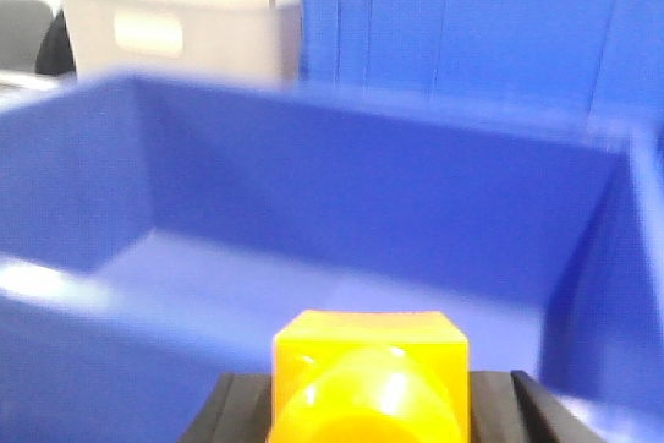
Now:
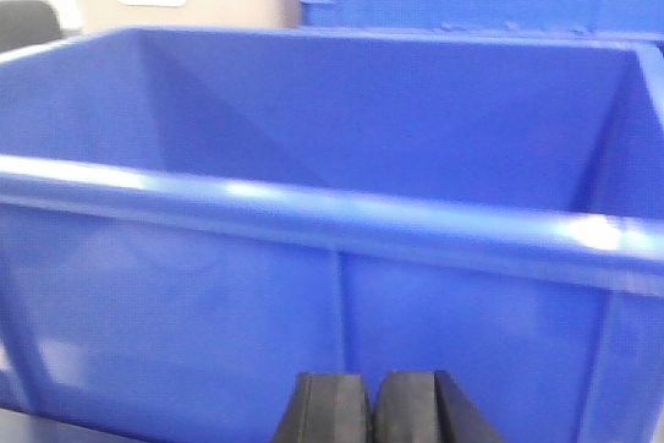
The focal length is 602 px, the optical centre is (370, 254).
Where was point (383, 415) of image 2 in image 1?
on the gripper
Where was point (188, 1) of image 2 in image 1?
[186, 48]
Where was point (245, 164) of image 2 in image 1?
[237, 213]
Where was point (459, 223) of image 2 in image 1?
hidden
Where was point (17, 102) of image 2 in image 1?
[7, 159]
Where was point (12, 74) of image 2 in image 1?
[3, 131]
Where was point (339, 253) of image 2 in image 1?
hidden
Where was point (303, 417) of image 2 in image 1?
on the gripper
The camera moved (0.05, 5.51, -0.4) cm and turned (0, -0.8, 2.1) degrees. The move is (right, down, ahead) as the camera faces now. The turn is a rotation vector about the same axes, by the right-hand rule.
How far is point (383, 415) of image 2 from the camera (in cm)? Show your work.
Match in image 1: it moves with the camera, so can't triangulate
Estimated depth ≈ 10.1 cm
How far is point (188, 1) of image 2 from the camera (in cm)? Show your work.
Match in image 1: (186, 48)
Lens distortion: small
Corrected for the turn = (186, 48) rotated by (0, 0.8, -2.1) degrees = (188, 56)
Disparity in y = 56 − 1 = 55 px
Pixels from centre = 56 − 254 = -198 px
Depth = (focal length × move down − pixels from centre × move ahead) / disparity = (602 × 5.51 − (-198) × (-0.4)) / 55 = (3317.02 − 79.2) / 55 = 3237.82 / 55 = 58.9 cm
